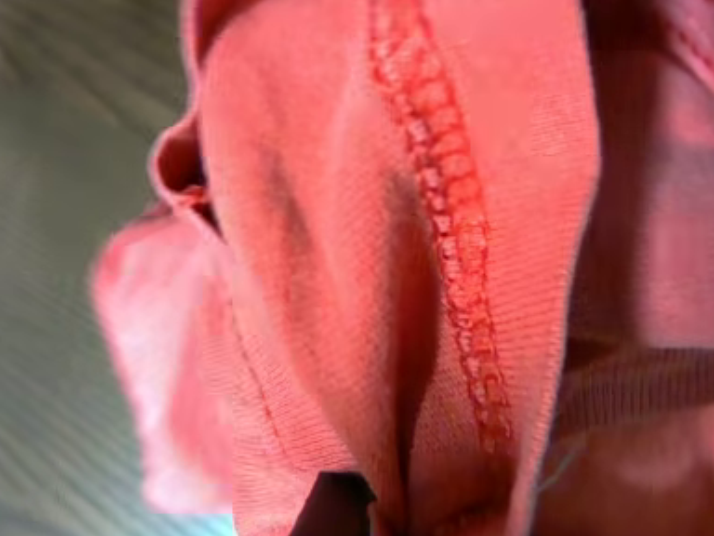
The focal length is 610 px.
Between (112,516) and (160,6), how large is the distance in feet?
0.799

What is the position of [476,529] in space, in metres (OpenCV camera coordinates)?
(0.013, 0.027, 0.062)

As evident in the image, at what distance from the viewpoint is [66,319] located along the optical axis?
0.305 metres

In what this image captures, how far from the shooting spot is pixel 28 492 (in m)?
0.304

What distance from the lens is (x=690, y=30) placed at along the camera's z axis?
17.8cm

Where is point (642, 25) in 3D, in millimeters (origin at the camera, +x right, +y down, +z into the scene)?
(93, -79, 186)

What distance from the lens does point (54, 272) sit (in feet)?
1.015

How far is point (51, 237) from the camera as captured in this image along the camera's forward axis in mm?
312

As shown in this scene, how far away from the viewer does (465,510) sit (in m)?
0.067

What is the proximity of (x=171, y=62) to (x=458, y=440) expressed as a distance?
0.272 metres

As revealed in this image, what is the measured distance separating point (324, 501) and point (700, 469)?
0.161 meters

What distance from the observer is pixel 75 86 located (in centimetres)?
31.4

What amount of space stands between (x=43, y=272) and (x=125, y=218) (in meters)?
0.053

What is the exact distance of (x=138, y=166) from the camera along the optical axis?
0.978 ft

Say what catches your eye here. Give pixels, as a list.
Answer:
- red shirt [562, 214]
